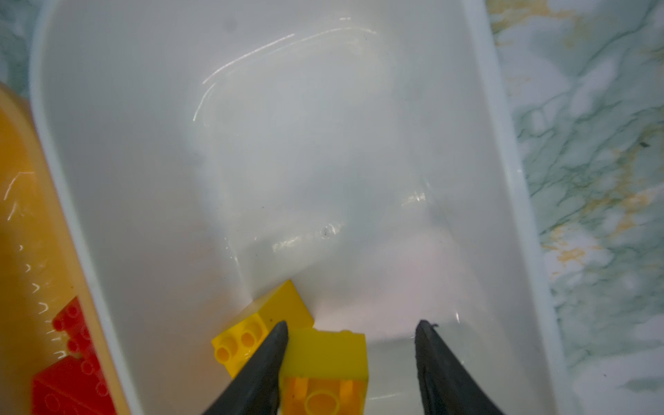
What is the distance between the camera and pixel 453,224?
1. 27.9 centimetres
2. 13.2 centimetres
2
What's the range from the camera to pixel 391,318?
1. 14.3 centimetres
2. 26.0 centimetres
1
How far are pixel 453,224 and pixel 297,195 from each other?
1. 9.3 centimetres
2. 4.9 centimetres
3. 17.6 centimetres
1
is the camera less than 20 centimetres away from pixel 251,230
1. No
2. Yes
2
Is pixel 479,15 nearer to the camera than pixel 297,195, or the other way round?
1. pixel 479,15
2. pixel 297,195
1
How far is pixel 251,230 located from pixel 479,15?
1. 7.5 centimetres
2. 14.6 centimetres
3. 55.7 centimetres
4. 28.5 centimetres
2
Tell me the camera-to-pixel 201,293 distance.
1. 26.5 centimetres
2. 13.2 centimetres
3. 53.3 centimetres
2
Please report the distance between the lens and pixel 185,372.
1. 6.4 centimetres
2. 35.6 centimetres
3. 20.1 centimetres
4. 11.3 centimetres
4
